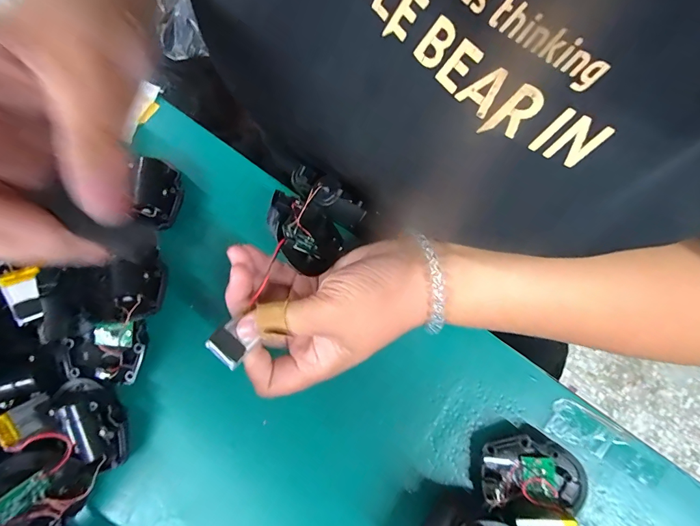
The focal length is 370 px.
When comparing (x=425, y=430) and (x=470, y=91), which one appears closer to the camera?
(x=470, y=91)

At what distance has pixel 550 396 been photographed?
24.3cm

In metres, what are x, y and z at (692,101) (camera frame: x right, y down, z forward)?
(0.108, -0.051, 0.117)

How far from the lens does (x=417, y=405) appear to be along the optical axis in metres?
0.250

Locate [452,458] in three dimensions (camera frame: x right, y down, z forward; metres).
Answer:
(0.065, 0.125, 0.237)

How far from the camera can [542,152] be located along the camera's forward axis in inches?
5.49

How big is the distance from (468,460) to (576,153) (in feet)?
0.640

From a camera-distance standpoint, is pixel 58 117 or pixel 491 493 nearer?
pixel 58 117

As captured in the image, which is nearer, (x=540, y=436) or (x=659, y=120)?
(x=659, y=120)

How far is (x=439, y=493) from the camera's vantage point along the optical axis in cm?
23.0

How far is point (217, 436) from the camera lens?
258 mm

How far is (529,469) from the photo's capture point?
0.227m

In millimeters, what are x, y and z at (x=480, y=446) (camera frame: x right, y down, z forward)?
(84, 118, 239)

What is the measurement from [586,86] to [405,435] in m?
0.215

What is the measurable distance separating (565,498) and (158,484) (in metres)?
0.254

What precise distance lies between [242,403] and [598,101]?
26.4 cm

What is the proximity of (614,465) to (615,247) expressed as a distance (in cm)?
15.5

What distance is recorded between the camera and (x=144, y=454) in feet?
0.810

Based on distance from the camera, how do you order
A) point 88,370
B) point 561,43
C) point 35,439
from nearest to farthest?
point 561,43
point 35,439
point 88,370

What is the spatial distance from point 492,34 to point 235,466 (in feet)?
0.912

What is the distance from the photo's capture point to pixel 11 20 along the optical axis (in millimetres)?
129

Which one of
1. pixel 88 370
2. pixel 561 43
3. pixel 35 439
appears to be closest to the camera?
pixel 561 43

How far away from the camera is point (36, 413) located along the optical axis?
227 mm
